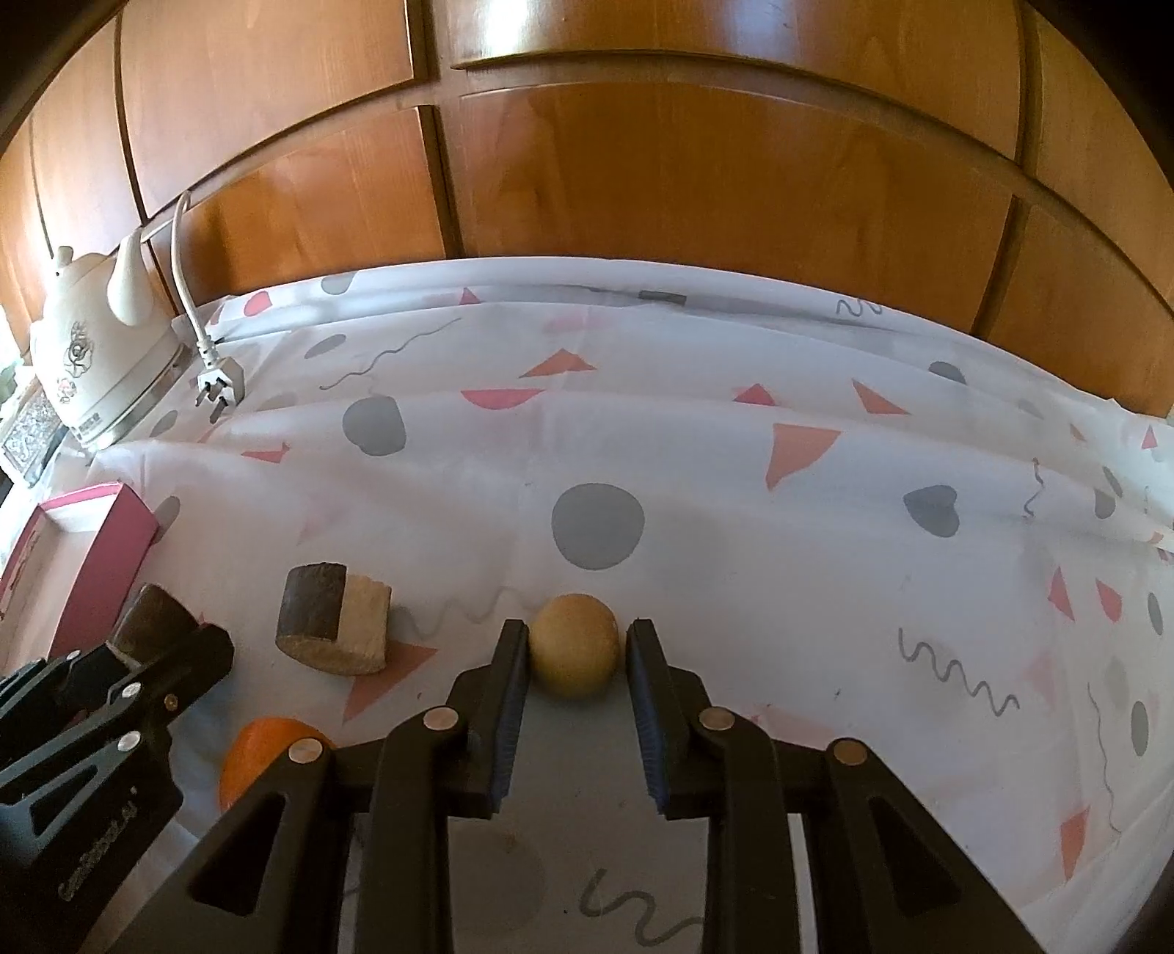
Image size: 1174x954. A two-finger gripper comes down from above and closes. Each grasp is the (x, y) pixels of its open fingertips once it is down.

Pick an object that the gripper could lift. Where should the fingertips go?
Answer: [[291, 701], [406, 556]]

